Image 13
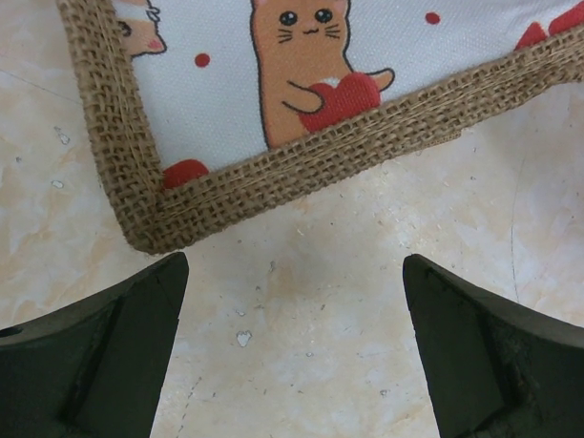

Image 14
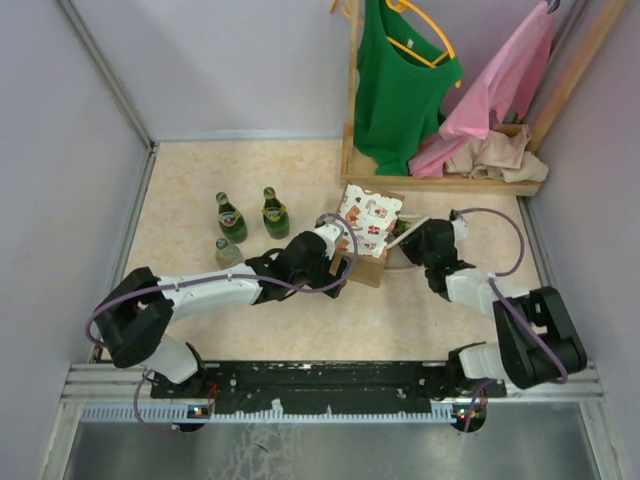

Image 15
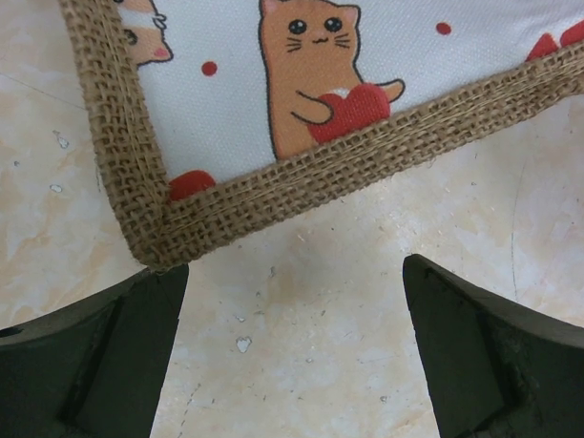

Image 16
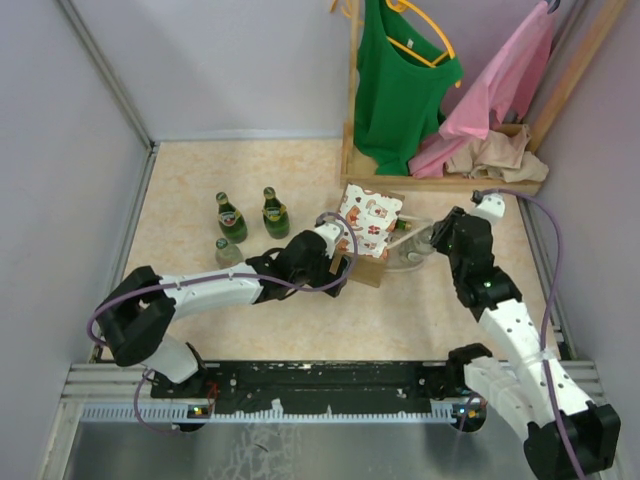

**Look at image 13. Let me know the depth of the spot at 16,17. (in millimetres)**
189

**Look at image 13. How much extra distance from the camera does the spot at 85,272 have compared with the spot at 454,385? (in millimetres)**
97

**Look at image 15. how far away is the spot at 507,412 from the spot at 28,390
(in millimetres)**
91

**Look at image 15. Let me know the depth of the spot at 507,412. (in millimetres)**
76

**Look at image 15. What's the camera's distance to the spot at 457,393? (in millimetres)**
100

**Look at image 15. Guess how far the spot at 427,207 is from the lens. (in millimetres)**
219

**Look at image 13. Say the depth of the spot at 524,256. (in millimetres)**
228

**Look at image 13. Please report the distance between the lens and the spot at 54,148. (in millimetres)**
194

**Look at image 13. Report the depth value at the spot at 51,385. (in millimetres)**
69

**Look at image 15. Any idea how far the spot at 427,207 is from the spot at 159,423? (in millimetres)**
194

